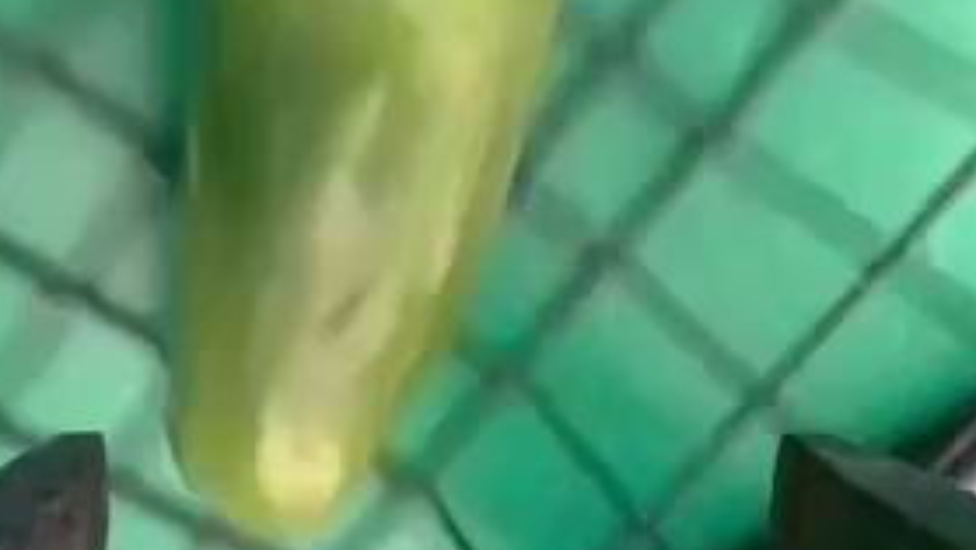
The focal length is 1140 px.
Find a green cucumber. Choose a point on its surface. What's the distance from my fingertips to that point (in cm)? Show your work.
Where the fingertips would meet: at (472, 507), depth ≈ 10.9 cm
Green cucumber: at (365, 64), depth ≈ 15.0 cm
Forward = object depth - fingertip depth = 15.0 - 10.9 = 4.1 cm
Right of the fingertips ≈ -1.0 cm
Down from the fingertips ≈ -5.1 cm
Total distance = √(forward² + right² + down²) = √(4.1² + (-1.0)² + (-5.1)²) = 6.6 cm
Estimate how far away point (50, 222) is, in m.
0.190
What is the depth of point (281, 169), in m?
0.156
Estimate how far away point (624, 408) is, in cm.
22.8
